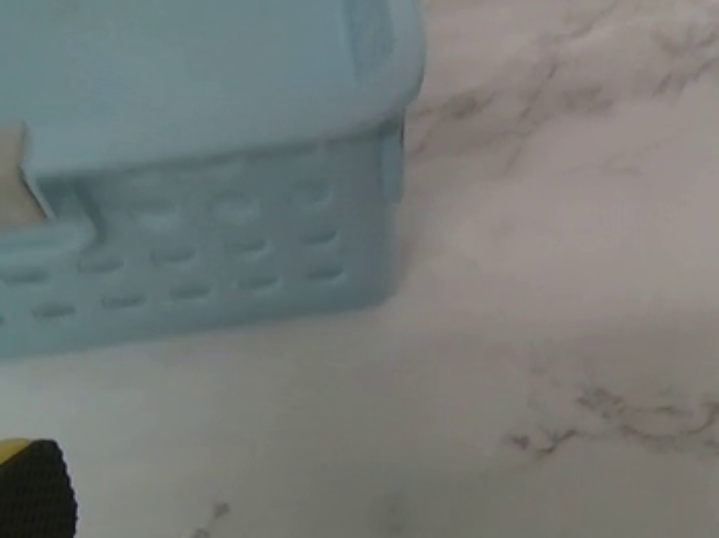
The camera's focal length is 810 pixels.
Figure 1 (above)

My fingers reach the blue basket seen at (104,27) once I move 12 cm to the left, 0 cm up and 19 cm forward.
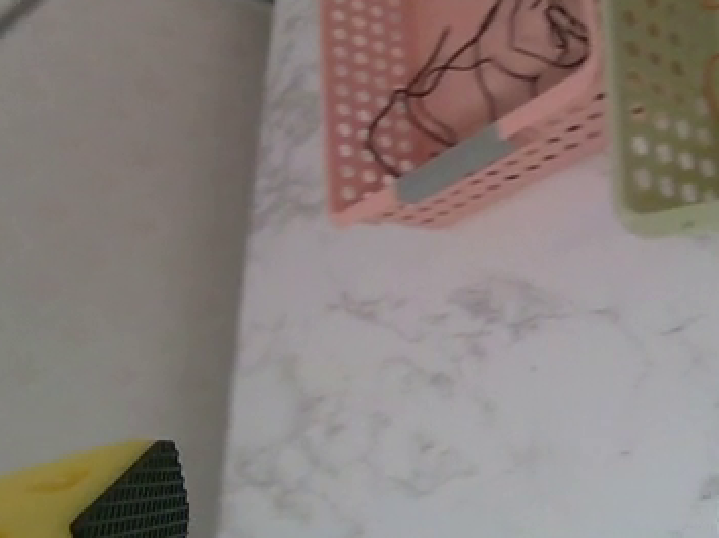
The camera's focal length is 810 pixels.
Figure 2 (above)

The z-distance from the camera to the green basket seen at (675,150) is 35 cm.
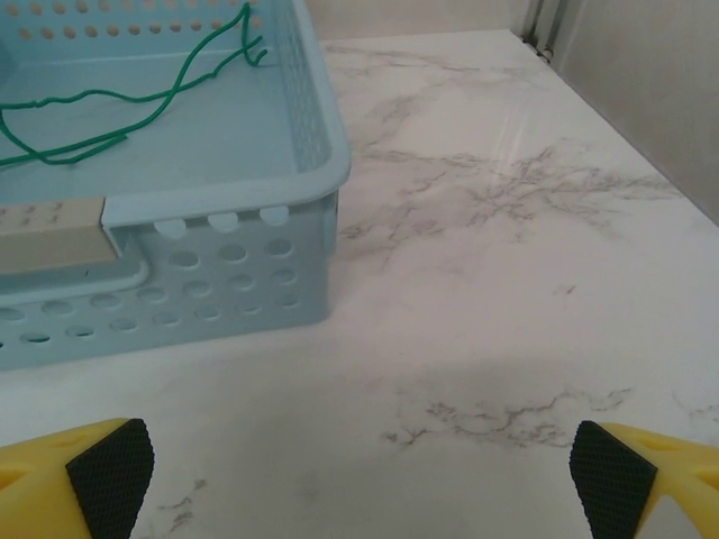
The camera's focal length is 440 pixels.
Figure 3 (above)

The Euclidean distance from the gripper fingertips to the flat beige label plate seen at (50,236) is 9 cm.
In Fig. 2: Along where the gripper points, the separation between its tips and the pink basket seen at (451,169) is 30 cm.
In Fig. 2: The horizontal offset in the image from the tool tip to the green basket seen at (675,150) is 9 cm to the right.
